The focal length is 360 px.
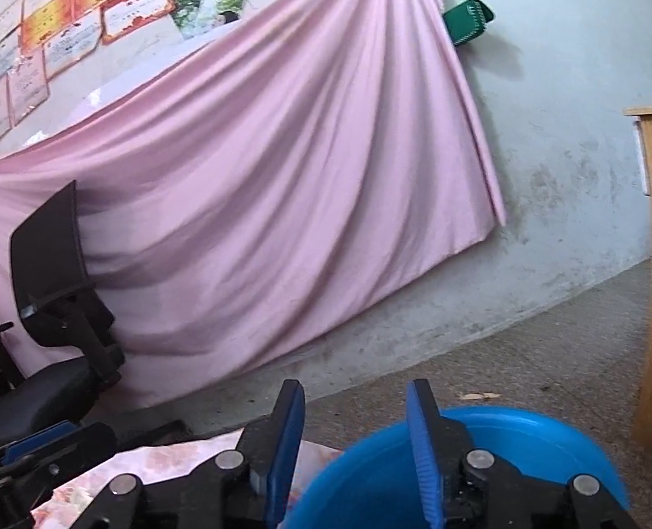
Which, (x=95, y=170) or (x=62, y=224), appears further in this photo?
(x=95, y=170)

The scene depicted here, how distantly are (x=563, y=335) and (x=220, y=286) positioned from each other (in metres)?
1.144

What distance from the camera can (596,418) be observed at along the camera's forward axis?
65.4 cm

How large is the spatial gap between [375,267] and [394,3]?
2.818ft

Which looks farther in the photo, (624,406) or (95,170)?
(95,170)

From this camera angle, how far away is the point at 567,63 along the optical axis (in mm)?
1036

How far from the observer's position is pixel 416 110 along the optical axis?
96.8 centimetres

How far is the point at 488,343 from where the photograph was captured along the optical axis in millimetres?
1175

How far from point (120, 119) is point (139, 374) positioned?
814mm

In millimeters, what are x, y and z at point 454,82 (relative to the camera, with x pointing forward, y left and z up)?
(967, -385, 577)

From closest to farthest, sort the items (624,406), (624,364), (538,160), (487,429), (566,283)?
(487,429), (624,406), (624,364), (538,160), (566,283)

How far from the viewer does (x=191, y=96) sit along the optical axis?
920 mm

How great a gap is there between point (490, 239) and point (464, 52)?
671 millimetres

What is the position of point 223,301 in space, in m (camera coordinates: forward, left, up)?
(1.032, 0.304, -0.105)

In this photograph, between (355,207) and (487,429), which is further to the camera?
(355,207)

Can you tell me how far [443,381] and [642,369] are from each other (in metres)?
0.658

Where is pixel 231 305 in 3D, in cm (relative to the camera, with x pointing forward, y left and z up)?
(103.8, 28.0, -11.8)

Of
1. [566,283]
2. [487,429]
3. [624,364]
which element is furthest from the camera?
[566,283]

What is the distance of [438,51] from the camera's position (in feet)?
3.068

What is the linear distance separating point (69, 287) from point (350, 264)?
29.98 inches

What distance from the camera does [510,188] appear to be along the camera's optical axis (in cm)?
112.0

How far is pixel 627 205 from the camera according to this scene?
1.173 metres

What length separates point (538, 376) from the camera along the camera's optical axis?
0.904m
